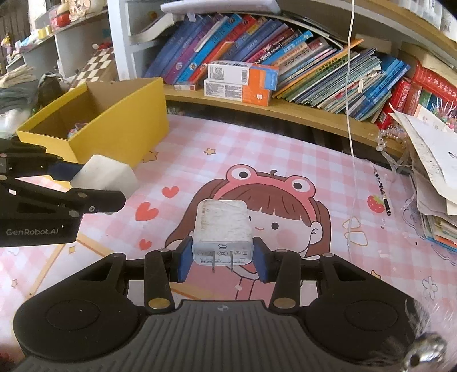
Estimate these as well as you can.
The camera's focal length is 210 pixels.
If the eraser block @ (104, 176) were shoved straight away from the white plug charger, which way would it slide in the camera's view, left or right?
Left.
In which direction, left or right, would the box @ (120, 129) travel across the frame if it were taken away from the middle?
Left.
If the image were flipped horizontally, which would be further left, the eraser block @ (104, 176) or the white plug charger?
The white plug charger.
